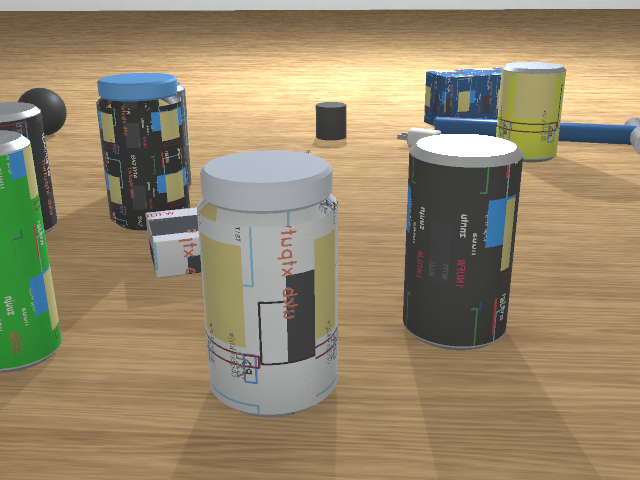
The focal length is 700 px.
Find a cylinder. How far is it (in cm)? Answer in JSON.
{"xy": [331, 121], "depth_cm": 95.0}
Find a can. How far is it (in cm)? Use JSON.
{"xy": [531, 108], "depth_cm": 81.9}
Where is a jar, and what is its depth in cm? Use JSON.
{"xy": [270, 280], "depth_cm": 33.4}
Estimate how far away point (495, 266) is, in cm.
41.2
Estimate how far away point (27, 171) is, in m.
0.39
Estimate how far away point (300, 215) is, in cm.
33.1
